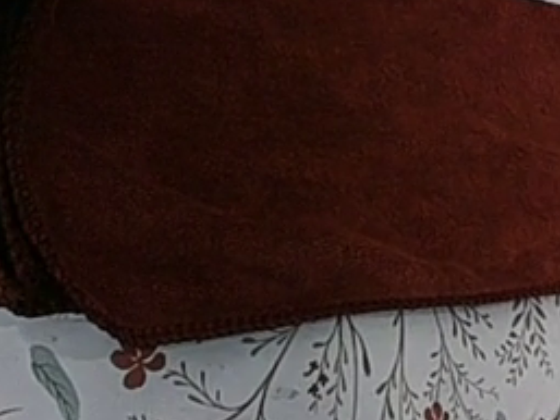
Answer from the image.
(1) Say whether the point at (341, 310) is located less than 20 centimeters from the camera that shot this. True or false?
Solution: False
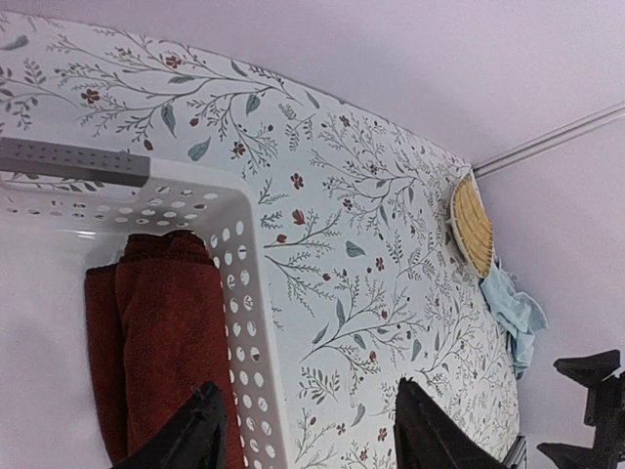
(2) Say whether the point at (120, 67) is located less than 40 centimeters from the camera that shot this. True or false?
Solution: True
